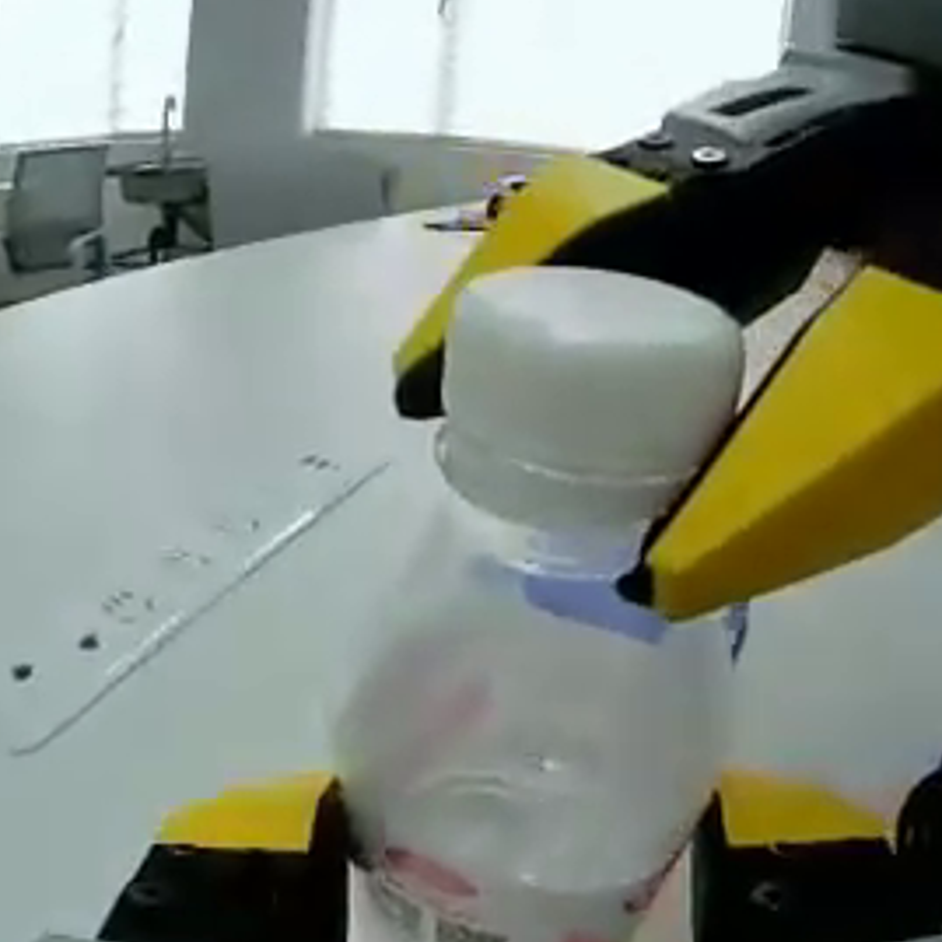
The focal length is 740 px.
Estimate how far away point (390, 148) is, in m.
2.507
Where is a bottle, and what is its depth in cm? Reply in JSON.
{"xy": [534, 726], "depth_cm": 8.0}
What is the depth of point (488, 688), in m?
0.081
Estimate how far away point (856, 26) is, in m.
0.128
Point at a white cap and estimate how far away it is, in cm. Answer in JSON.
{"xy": [586, 376], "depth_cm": 6.9}
